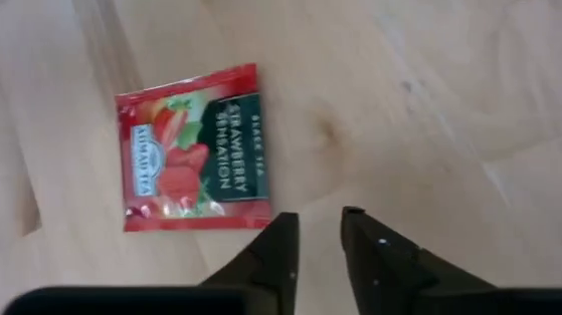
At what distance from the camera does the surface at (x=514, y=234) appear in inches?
Somewhere near 4.0 inches.
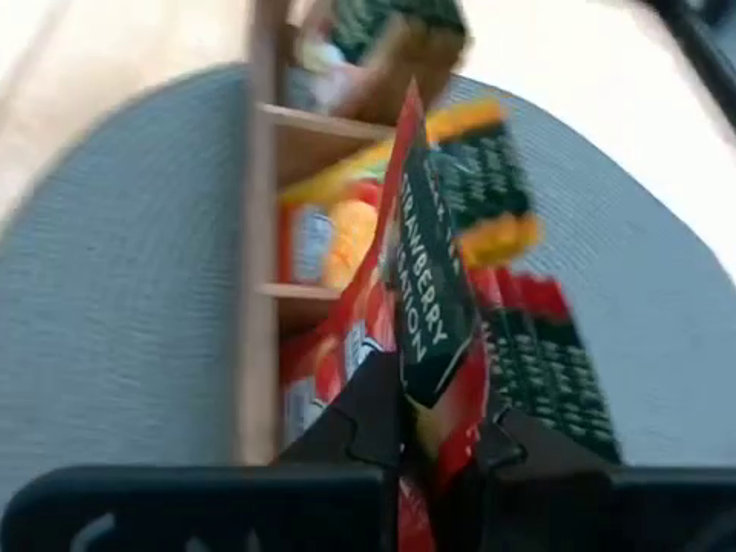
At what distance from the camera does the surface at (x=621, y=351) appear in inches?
Somewhere near 9.2 inches.
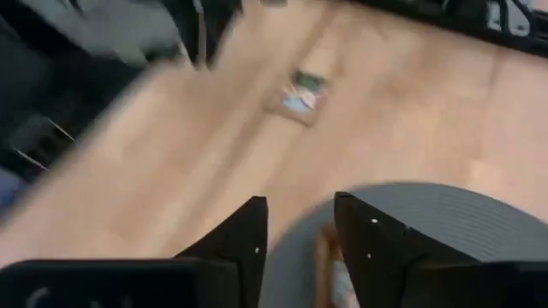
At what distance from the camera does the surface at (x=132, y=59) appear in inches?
Somewhere near 15.1 inches.
